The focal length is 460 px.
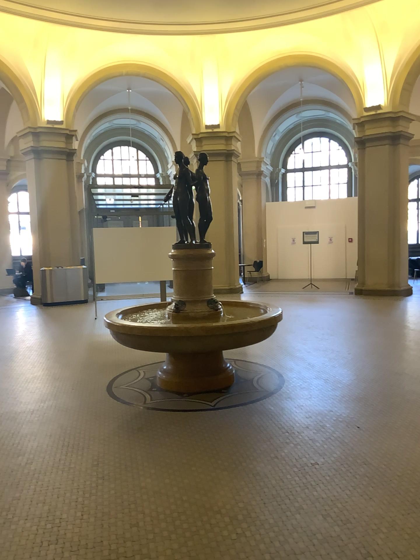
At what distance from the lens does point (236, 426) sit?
3.87 metres

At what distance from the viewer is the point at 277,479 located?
3.00 metres

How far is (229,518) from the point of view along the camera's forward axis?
8.54 feet

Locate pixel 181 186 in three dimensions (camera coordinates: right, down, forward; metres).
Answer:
(-0.29, -0.93, 4.92)

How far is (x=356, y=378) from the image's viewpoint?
16.0ft

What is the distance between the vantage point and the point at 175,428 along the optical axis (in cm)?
385

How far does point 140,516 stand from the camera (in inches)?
104

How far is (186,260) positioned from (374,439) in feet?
8.19

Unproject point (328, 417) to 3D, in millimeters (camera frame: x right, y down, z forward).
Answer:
(1021, 1234, 3977)

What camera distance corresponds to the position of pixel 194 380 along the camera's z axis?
485cm

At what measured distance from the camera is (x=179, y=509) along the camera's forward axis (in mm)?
2697

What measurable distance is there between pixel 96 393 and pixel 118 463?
62.8 inches

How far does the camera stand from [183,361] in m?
4.89

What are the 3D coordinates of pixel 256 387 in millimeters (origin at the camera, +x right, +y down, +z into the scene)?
(489, 1182, 4836)

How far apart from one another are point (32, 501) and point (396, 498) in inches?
86.0

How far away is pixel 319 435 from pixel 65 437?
6.61 ft
